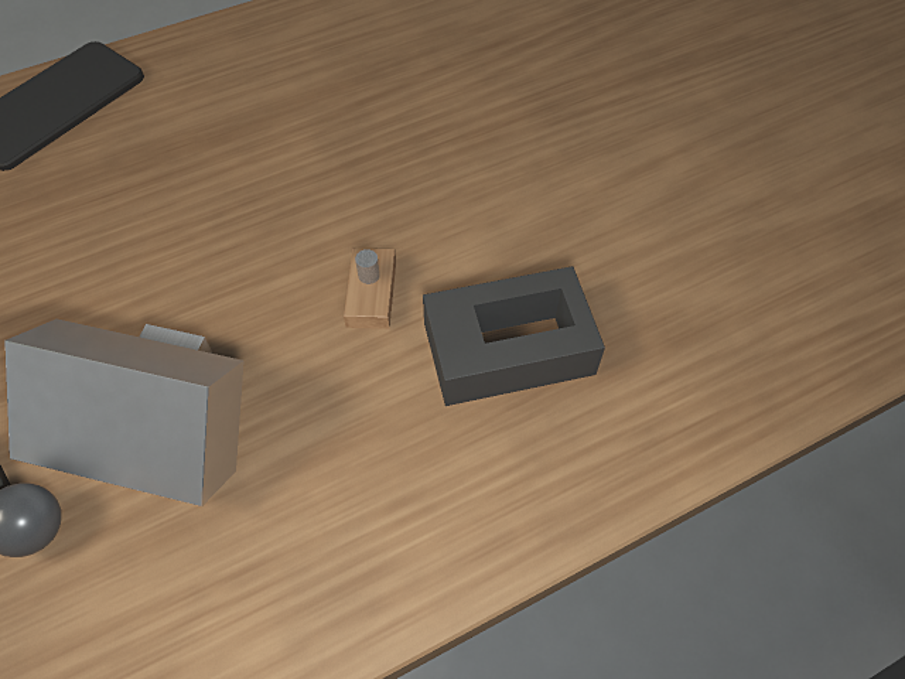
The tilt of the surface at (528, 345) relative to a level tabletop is 0 deg.
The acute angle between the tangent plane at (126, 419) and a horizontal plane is 50 deg.
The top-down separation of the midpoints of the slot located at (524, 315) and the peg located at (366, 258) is 12 cm.
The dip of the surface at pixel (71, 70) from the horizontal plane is 0 deg.
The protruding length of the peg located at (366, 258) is 2 cm.
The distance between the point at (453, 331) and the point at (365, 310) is 7 cm.
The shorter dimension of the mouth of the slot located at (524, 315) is 3 cm.
